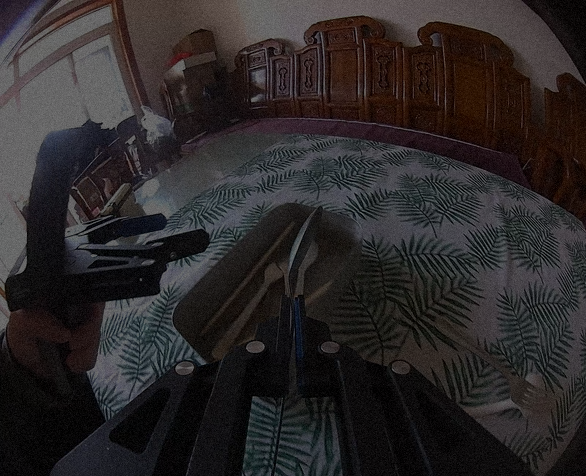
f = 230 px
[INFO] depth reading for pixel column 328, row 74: 103.7 cm
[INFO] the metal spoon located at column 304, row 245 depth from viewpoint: 14.8 cm
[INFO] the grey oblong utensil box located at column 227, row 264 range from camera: 24.9 cm
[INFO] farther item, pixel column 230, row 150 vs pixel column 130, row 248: pixel column 230, row 150
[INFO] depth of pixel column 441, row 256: 25.0 cm
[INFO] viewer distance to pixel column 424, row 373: 16.1 cm
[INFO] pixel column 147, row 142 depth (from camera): 142.5 cm
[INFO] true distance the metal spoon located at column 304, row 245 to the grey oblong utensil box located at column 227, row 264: 13.2 cm
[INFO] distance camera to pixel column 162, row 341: 23.5 cm
